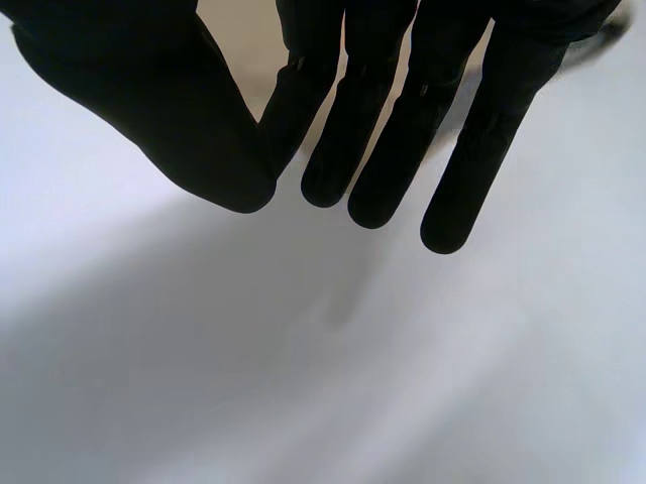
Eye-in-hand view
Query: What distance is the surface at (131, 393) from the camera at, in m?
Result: 0.191 meters.
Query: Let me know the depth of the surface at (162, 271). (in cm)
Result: 20.5 centimeters.
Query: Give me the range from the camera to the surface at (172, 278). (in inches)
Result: 8.1 inches.
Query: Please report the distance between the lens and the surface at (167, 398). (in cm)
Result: 19.4 centimeters.
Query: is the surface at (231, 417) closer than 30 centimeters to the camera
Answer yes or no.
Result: Yes.
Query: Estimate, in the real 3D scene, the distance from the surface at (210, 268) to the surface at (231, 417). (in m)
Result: 0.076 meters.
